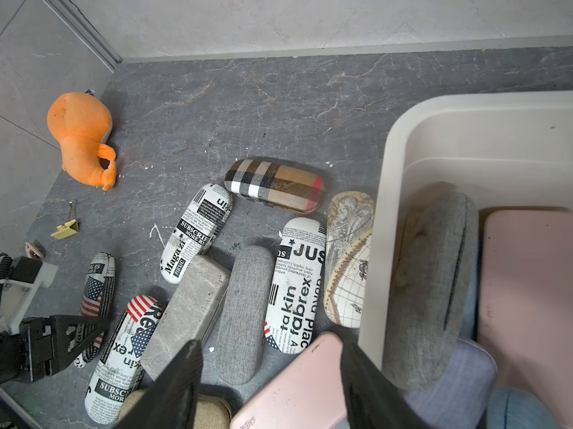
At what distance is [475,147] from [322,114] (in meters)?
0.257

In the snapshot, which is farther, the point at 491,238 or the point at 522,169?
the point at 491,238

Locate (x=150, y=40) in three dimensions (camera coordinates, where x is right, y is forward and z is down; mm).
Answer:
(-342, 586, -407)

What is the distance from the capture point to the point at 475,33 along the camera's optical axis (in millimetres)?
388

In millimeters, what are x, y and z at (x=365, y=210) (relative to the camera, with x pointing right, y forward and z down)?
(99, 311, -5)

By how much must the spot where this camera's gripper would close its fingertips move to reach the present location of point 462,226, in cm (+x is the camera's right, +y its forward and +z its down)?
(14.0, 9.9, -4.2)

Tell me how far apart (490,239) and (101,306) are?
533mm

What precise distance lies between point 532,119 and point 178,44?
671mm

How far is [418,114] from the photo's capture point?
0.180 meters

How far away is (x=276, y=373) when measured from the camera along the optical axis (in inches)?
12.06

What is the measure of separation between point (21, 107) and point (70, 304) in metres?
0.452

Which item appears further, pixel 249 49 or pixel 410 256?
pixel 249 49

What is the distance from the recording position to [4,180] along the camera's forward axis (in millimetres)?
513

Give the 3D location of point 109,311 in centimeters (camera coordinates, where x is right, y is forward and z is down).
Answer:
(-30.4, 39.5, 15.5)

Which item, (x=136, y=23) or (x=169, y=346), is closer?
(x=169, y=346)

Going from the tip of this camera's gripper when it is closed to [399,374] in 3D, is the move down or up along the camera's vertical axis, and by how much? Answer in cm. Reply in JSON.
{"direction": "down", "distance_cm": 5.4}

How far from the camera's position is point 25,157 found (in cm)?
54.0

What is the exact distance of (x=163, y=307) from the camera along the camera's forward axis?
36.0 centimetres

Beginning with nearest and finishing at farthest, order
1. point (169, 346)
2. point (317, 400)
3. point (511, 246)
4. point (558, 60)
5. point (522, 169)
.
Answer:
point (522, 169) < point (511, 246) < point (317, 400) < point (169, 346) < point (558, 60)

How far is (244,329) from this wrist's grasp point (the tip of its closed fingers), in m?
0.224

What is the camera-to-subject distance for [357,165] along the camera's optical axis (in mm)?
369

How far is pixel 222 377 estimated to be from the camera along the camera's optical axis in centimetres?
29.3

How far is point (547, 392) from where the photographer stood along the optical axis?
0.194 metres

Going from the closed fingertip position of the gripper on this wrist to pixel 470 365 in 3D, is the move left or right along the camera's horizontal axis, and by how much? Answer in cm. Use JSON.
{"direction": "right", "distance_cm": 14.6}

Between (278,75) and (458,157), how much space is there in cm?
36.8

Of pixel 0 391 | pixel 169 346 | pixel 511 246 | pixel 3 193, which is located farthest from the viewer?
pixel 3 193

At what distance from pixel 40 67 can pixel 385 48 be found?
765 millimetres
